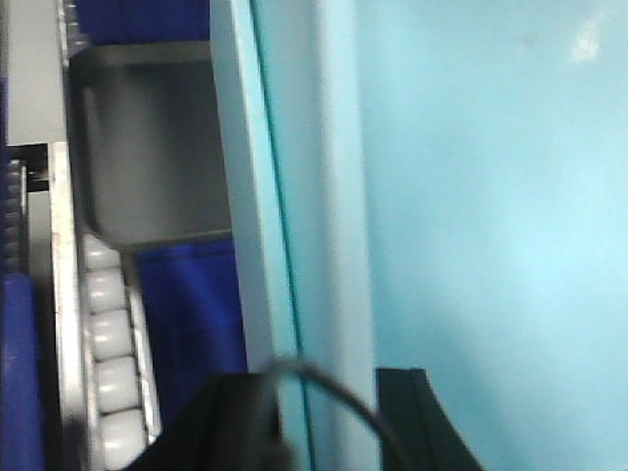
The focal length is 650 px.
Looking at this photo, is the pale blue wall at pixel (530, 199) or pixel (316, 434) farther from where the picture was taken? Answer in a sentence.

For the pale blue wall at pixel (530, 199) versus pixel (316, 434), the deeper object is the pale blue wall at pixel (530, 199).

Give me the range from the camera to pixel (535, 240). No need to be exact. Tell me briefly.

In camera coordinates, pixel (535, 240) has a depth of 20 cm.

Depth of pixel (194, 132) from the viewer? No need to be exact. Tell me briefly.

The distance from the camera to pixel (194, 132) is 53 cm.

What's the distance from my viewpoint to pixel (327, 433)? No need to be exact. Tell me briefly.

Pixel (327, 433) lies at roughly 10 cm from the camera.

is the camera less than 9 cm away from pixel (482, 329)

No

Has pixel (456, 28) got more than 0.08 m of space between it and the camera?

Yes

